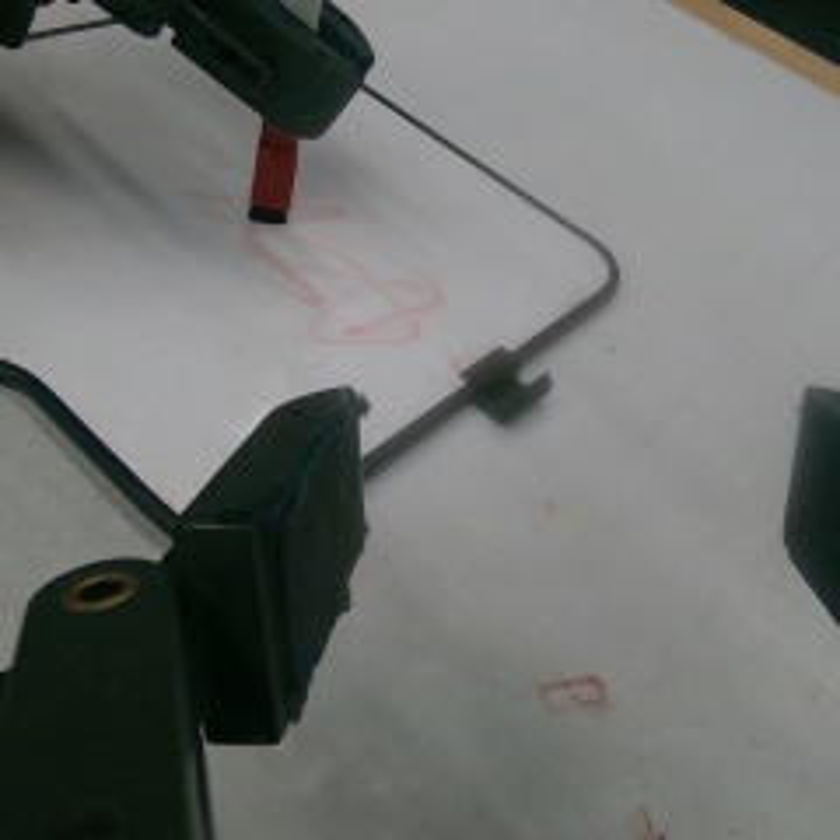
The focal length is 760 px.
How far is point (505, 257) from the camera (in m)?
0.240
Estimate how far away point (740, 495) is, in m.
0.203
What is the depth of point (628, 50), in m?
0.368
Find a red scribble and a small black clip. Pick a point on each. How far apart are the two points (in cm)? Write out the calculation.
Red scribble: at (372, 299), depth ≈ 21.4 cm
Small black clip: at (505, 393), depth ≈ 20.1 cm
Offset in the image plane ≈ 4.6 cm
Depth offset = 21.4 - 20.1 = 1.3 cm
Total distance = sqrt(offset in the image plane^2 + depth offset^2) = sqrt(4.6^2 + 1.3^2) = 4.8 cm
